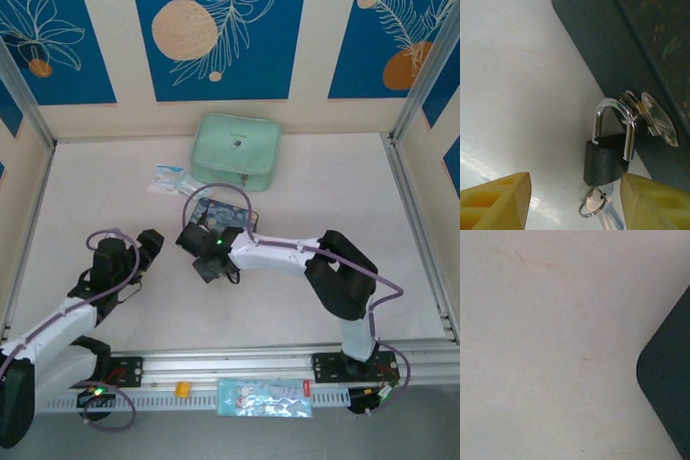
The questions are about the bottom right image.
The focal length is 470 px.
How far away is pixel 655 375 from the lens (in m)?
0.214

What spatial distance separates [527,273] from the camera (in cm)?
17.9

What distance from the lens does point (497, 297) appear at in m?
0.170

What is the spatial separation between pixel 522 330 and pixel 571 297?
0.027m

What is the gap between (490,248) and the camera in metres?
0.167

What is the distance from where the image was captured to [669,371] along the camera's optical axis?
0.207m

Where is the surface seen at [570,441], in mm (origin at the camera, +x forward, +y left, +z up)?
(197, 1, -38)

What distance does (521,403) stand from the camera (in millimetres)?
179

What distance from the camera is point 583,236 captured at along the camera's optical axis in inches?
7.75

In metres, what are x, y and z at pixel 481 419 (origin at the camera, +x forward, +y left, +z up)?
(0.169, 0.031, -0.024)

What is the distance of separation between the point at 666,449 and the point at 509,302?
119 mm

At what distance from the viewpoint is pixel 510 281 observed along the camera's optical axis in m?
0.174

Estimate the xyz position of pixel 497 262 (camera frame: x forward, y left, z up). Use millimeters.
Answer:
(170, 27, 29)

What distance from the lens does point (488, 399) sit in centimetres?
17.0
